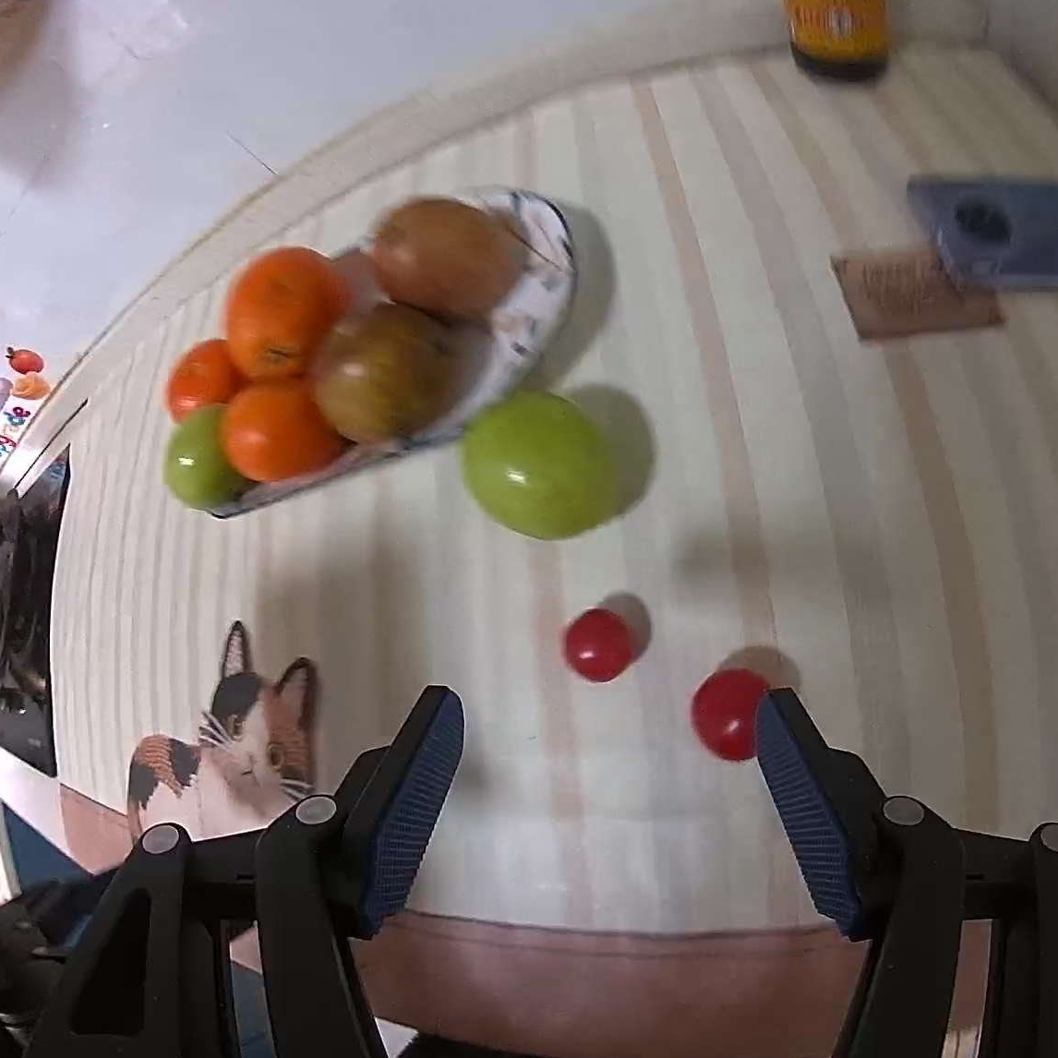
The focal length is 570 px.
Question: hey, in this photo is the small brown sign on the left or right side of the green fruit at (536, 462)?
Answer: right

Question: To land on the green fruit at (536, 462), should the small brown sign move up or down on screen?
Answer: down

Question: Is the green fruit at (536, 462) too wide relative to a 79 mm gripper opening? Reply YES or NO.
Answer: NO

